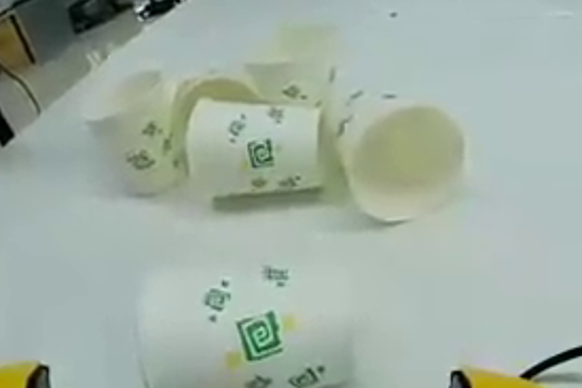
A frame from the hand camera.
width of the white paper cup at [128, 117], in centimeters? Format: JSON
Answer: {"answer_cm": 6.0}
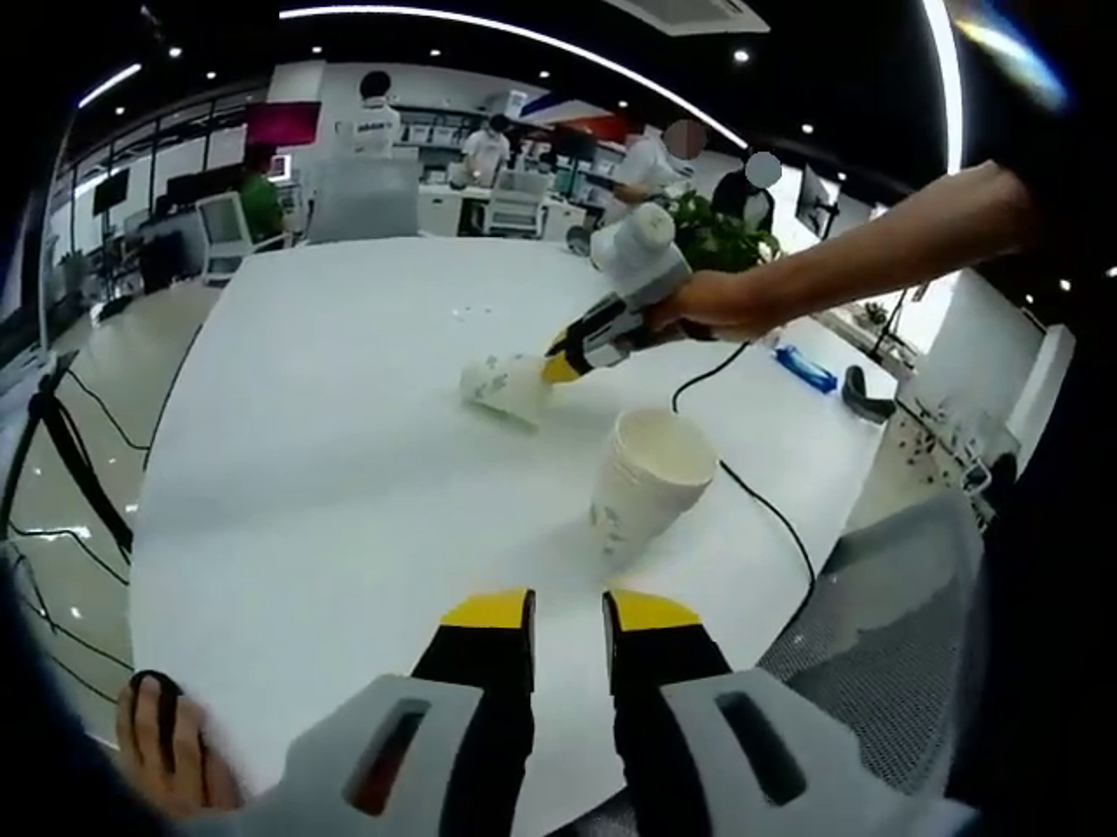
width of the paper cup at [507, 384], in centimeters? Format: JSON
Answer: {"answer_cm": 5.9}
